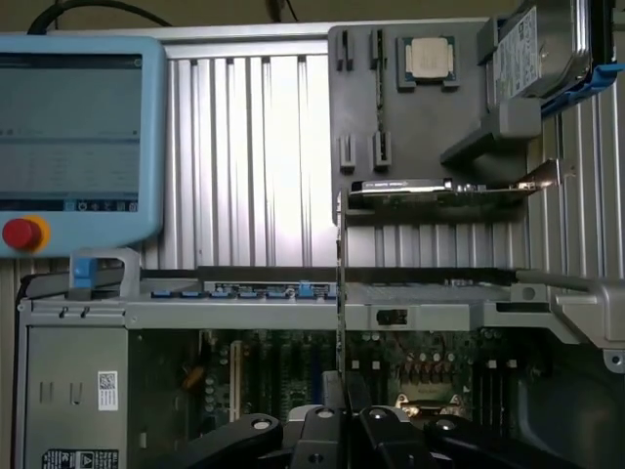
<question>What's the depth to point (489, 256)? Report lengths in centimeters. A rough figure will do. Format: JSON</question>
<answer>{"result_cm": 42}</answer>
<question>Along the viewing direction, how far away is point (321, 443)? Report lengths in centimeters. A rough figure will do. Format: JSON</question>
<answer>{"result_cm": 9}</answer>
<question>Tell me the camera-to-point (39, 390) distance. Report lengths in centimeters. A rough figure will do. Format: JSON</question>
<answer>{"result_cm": 25}</answer>
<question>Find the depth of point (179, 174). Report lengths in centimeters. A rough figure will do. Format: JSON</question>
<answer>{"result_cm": 42}</answer>
